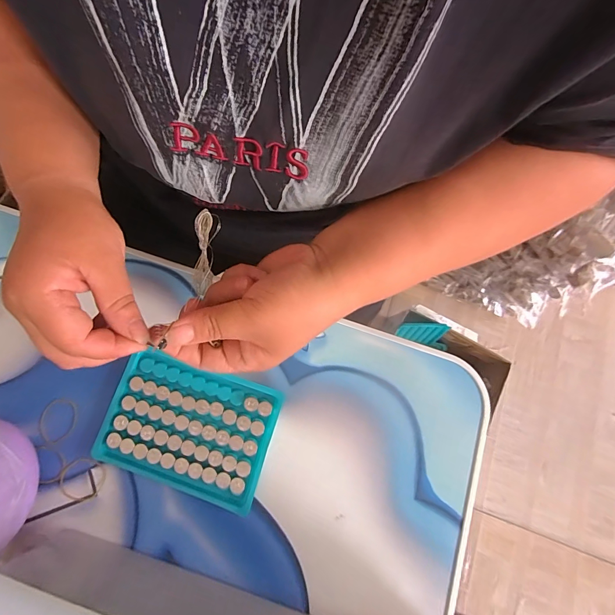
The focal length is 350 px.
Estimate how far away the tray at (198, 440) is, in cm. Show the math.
Endpoints: (111, 398), (265, 457)
True span ≈ 13.4 cm
Span in the image = √((265 - 111)² + (457 - 398)²) = 165 px
Depth = focal length × true span / span in the image = 350 × 13.4 / 165 = 28.4 cm
